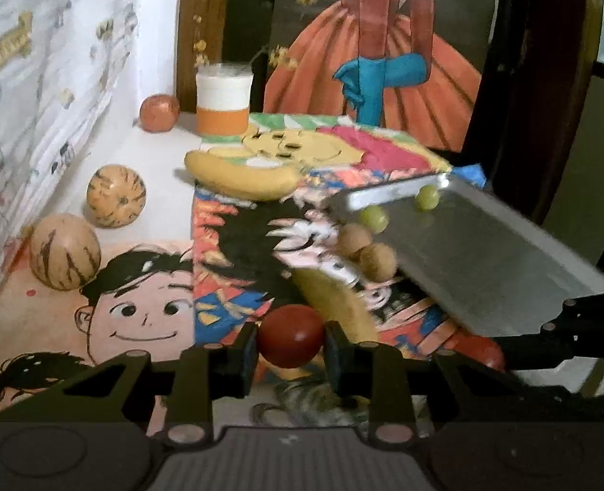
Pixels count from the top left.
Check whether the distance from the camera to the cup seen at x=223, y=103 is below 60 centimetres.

Yep.

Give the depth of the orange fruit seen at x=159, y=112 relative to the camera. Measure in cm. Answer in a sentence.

Along the camera's viewing axis, the orange fruit seen at x=159, y=112 is 47.1 centimetres out.

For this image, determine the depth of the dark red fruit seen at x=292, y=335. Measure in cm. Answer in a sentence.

The dark red fruit seen at x=292, y=335 sits 14.5 centimetres from the camera.

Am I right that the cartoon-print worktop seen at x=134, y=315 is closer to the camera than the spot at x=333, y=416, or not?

Nope.

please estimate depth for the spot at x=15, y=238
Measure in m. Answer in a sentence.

From where the picture was taken, the spot at x=15, y=238 is about 0.173 metres away.

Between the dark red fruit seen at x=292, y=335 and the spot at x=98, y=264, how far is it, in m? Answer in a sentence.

Taking depth into account, the spot at x=98, y=264 and the dark red fruit seen at x=292, y=335 are 0.154 metres apart.

